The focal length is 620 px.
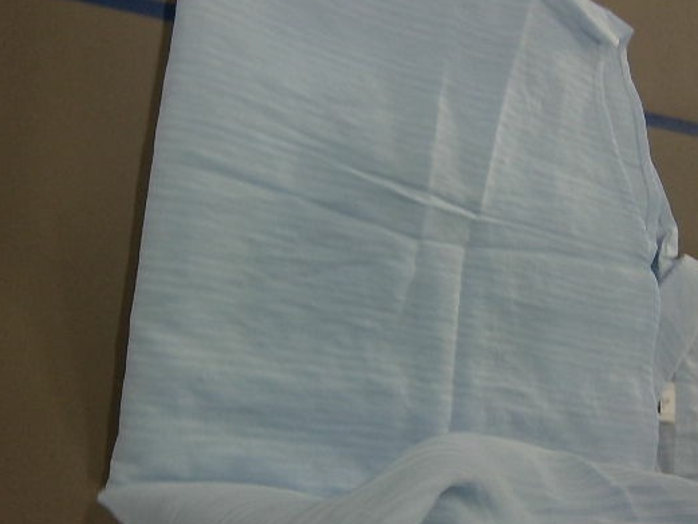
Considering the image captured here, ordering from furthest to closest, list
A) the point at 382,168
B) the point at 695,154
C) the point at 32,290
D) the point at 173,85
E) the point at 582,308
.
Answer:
the point at 695,154 → the point at 582,308 → the point at 382,168 → the point at 173,85 → the point at 32,290

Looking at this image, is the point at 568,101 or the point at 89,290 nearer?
the point at 89,290

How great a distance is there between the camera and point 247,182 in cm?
32.7

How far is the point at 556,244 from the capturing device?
0.393 meters

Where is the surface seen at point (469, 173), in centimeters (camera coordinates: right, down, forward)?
(7.2, -5.3, 37.5)

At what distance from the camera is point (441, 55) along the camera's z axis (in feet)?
1.242

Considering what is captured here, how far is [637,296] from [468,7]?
21.6cm

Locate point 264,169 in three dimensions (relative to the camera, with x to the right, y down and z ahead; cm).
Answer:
(-4.5, -4.9, 33.1)

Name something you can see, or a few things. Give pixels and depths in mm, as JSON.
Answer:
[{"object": "shirt", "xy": [411, 267], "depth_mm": 357}]

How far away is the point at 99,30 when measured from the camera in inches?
12.28

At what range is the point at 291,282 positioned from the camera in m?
0.331

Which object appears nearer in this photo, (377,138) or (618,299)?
(377,138)

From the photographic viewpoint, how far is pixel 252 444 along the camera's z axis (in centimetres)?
31.5

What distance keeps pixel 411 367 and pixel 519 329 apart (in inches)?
2.97

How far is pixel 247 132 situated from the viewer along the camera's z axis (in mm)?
329

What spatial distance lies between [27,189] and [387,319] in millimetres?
196

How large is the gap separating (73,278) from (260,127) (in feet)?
0.400

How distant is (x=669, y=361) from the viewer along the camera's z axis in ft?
1.381
